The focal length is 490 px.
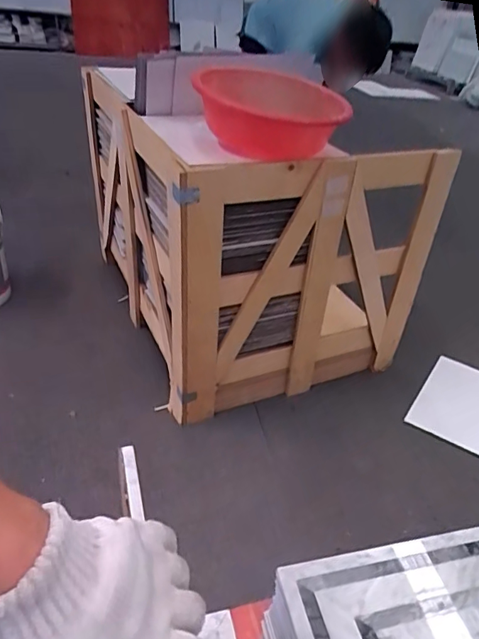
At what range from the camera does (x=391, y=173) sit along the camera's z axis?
122.8cm

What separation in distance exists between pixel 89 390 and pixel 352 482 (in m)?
0.82

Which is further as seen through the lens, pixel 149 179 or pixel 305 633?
pixel 149 179

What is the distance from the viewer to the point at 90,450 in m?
1.48

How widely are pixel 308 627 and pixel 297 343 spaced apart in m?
0.91

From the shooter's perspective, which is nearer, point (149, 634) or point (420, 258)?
point (149, 634)

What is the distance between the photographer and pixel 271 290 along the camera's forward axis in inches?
51.43

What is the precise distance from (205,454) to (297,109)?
0.91m

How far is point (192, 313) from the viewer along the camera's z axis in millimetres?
1270

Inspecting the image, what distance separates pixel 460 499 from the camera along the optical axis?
51.71 inches

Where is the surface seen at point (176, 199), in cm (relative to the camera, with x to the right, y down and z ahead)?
(-13.4, -25.5, 104.2)

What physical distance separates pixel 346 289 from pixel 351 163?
403 mm

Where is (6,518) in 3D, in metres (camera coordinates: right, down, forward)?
(-0.123, 0.105, 0.259)

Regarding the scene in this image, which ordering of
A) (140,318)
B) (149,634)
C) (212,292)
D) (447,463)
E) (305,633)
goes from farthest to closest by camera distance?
(140,318) → (447,463) → (212,292) → (305,633) → (149,634)

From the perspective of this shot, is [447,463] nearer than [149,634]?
No

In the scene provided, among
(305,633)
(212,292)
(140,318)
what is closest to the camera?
(305,633)

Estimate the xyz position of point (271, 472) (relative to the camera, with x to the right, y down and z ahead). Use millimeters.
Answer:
(85, 411, 1323)

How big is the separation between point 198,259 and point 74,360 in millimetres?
618

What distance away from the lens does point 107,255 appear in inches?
84.65

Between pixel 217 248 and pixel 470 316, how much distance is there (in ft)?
3.67

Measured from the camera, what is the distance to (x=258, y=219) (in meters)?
1.16

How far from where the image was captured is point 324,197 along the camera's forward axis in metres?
1.18

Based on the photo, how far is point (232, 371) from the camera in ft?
4.63
